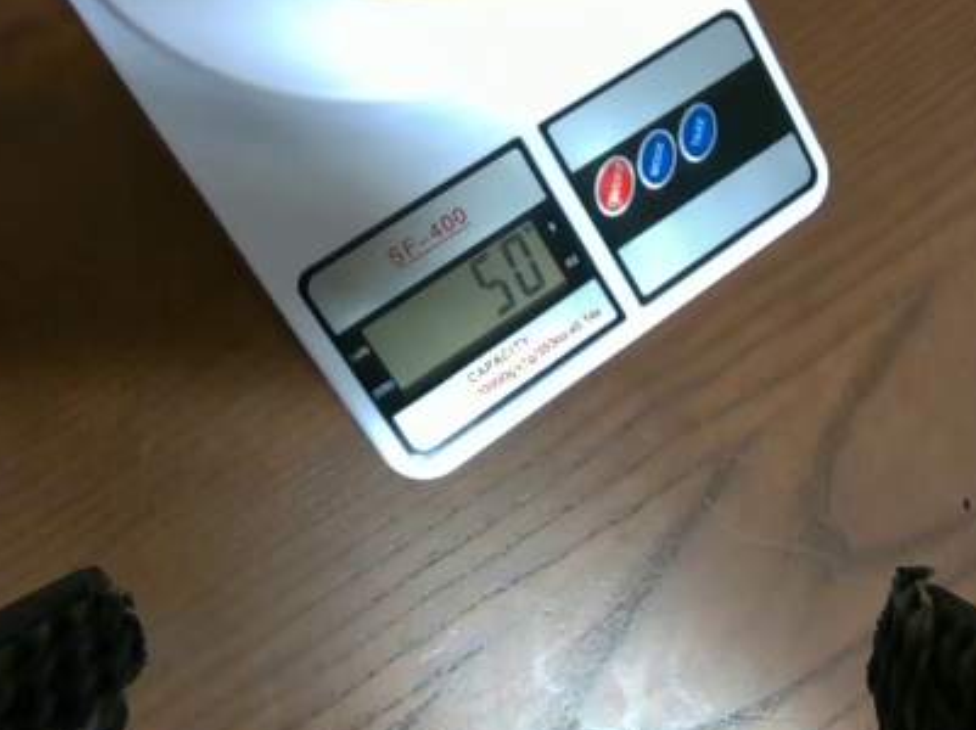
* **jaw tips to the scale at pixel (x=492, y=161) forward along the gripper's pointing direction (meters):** 0.13
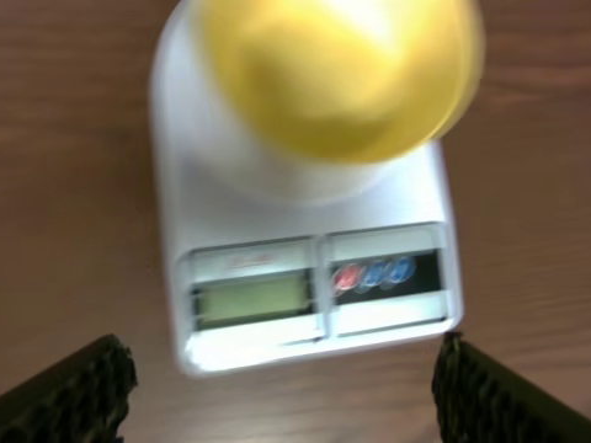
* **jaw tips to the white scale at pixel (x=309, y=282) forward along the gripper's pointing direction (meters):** 0.10
